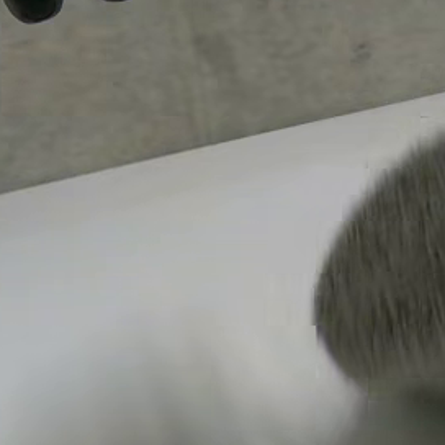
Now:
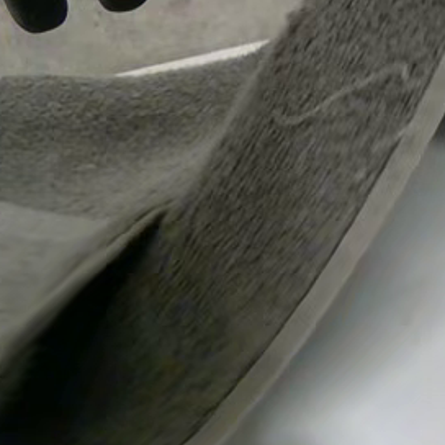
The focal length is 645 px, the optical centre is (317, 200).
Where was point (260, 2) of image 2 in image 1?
[433, 58]
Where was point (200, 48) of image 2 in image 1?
[375, 101]
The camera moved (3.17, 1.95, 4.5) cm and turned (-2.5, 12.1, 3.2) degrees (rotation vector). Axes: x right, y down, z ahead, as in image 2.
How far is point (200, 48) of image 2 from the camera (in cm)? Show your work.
Match in image 1: (375, 101)
Lens distortion: small
Corrected for the turn = (375, 101) rotated by (2.5, -12.1, -3.2) degrees = (232, 72)
Disparity in x = 232 − 200 = 32 px
Pixels from centre = 232 − 317 = -85 px
Depth = (focal length × move right − pixels from centre × move ahead) / disparity = (645 × 3.17 − (-85) × 4.5) / 32 = (2044.65 − (-382.5)) / 32 = 2427.15 / 32 = 75.8 cm
